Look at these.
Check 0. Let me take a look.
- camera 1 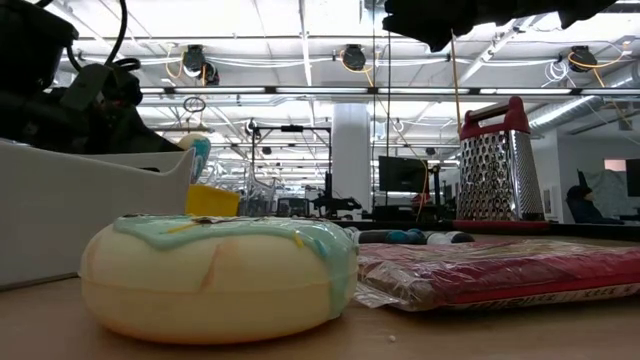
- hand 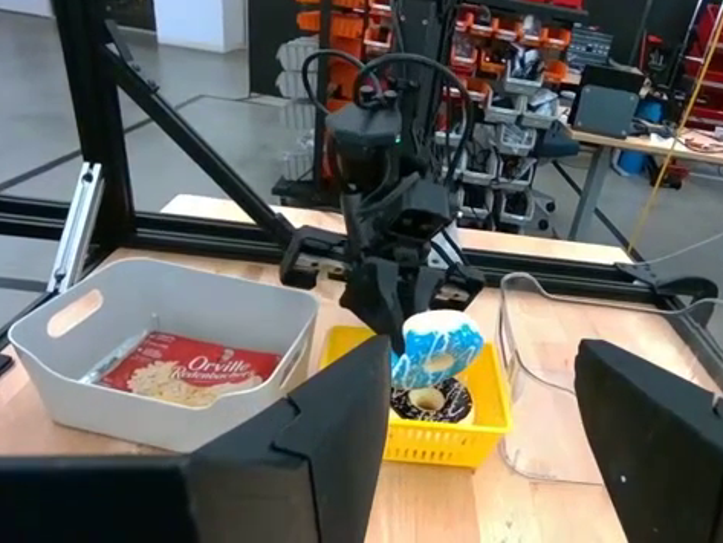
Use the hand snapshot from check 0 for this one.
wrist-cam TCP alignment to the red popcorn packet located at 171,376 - 23.6 cm to the left, 17.8 cm down
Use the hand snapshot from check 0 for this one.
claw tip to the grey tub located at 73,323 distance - 42.9 cm
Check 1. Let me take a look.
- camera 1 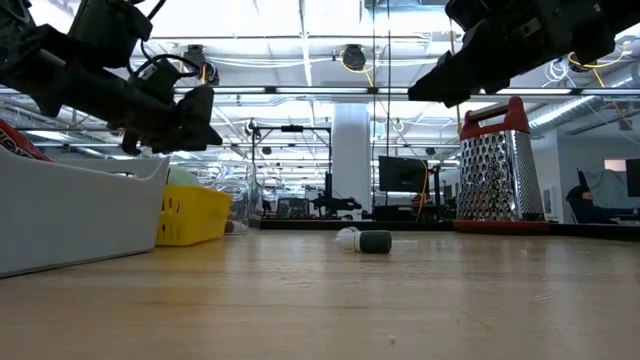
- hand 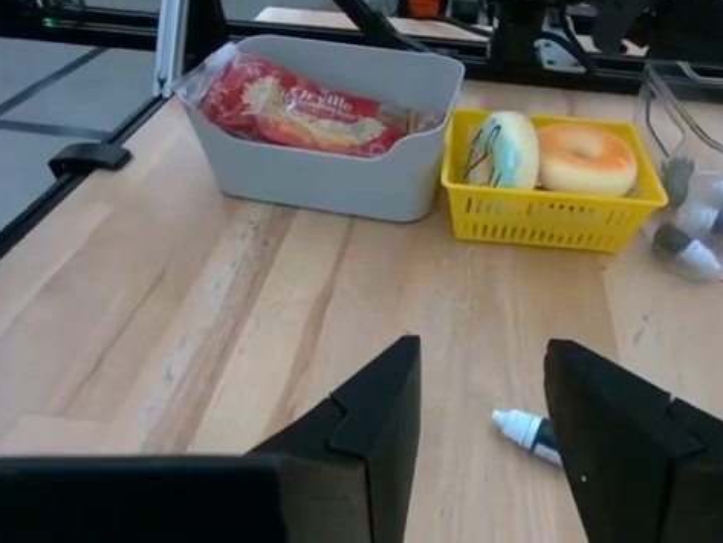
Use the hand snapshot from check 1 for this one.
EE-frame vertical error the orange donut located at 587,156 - 0.8 cm up
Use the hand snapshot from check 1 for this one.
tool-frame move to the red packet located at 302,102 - 11.7 cm to the left, 4.3 cm up, 31.9 cm forward
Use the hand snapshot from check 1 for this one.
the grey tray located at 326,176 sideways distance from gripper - 9.0 cm to the left
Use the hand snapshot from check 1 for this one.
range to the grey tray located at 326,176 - 36.3 cm
